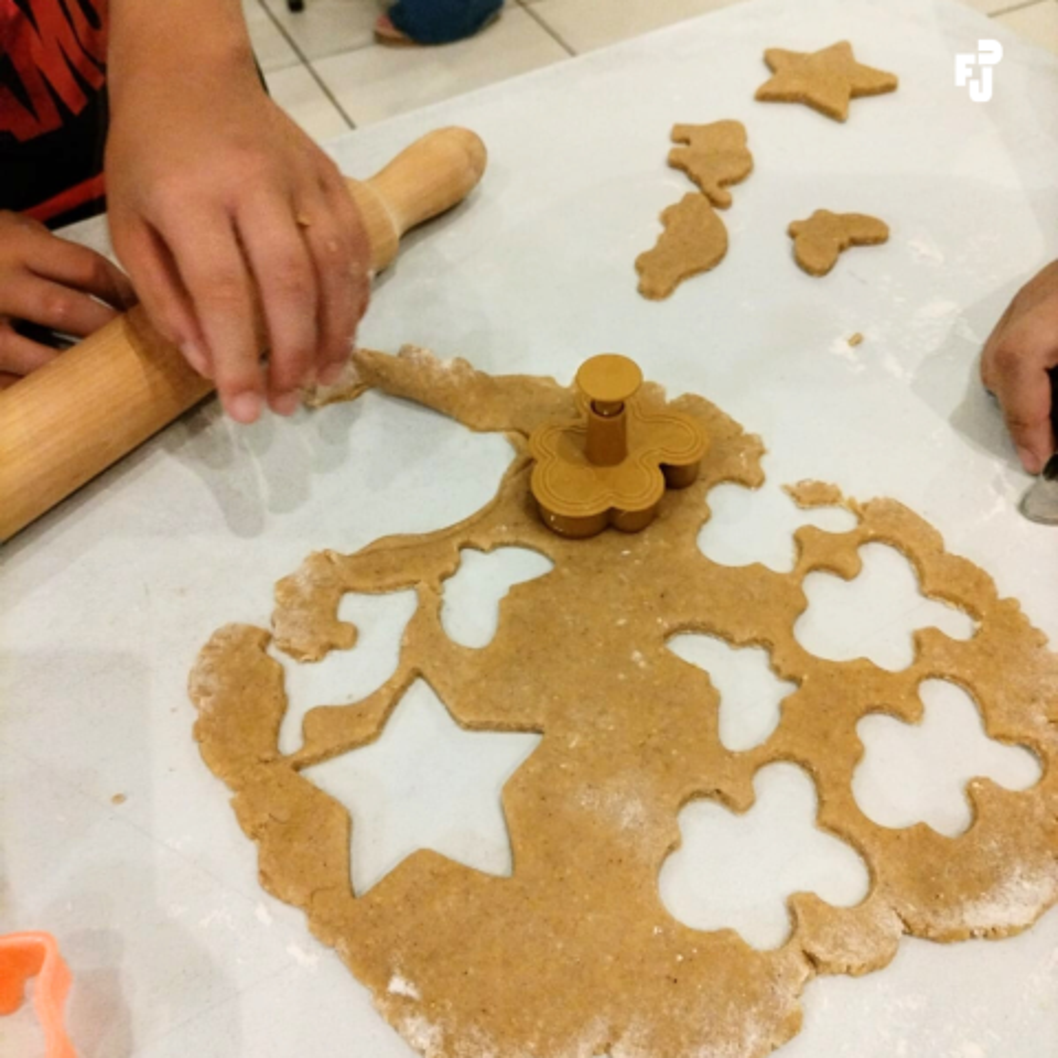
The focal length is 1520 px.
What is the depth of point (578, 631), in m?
0.526
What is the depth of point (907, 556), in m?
0.552
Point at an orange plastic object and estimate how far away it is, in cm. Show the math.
Pixel: (611, 455)
Opposite edges: (554, 530), (666, 408)
Size in the image = √((666 − 554)² + (530 − 408)²) = 166 px
Physical size ≈ 5.9 cm
Depth = focal length × physical size ÷ size in the image = 1520 × 5.9 ÷ 166 = 54.0 cm
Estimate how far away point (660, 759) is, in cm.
50.0
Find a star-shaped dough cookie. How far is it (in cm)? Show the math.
Pixel: (823, 80)
Opposite edges: (765, 82), (898, 82)
Size in the image = 898 − 765 = 133 px
Physical size ≈ 6.3 cm
Depth = focal length × physical size ÷ size in the image = 1520 × 6.3 ÷ 133 = 72.0 cm
